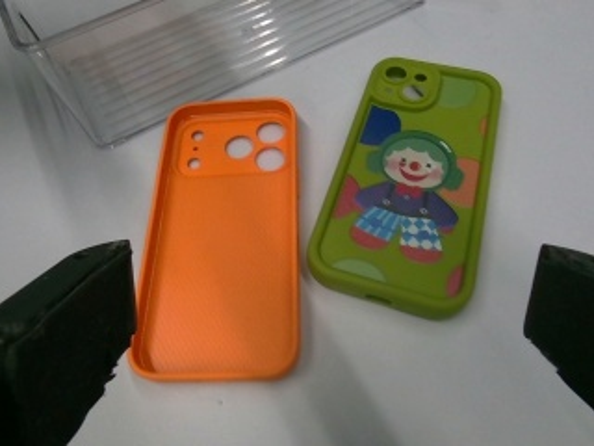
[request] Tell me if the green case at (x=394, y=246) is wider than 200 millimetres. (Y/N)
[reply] N
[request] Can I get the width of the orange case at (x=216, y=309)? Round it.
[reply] 8 centimetres
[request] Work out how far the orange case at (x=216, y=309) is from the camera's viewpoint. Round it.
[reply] 19 centimetres
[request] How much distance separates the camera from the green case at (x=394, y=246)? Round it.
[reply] 19 centimetres
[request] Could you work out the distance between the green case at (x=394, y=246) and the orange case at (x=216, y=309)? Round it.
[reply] 9 centimetres
